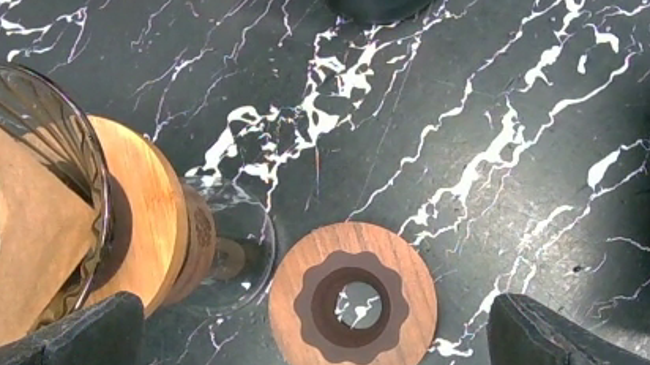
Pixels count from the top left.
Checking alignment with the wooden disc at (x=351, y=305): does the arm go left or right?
Right

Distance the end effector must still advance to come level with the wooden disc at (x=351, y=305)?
5.1 inches

